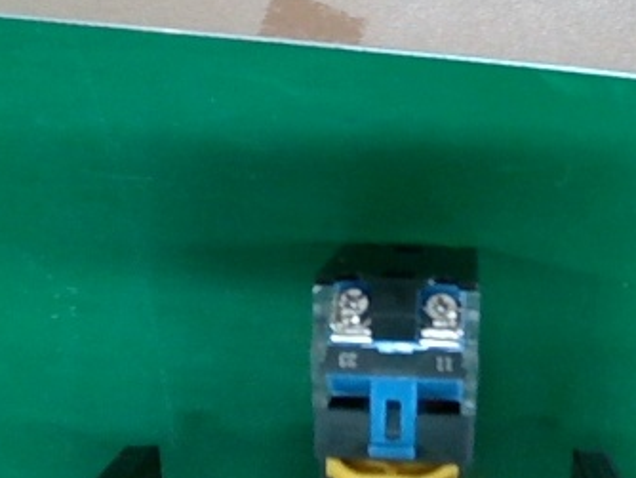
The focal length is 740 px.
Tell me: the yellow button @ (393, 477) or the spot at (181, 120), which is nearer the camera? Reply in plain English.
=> the yellow button @ (393, 477)
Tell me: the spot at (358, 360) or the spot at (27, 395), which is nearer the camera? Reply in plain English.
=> the spot at (358, 360)
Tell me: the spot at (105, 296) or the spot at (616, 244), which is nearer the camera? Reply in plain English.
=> the spot at (616, 244)
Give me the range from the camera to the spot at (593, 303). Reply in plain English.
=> Close to 5.9 inches.
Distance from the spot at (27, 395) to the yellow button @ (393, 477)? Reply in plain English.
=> 3.6 inches
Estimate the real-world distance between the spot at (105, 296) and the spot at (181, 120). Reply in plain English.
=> Somewhere around 1.7 inches.
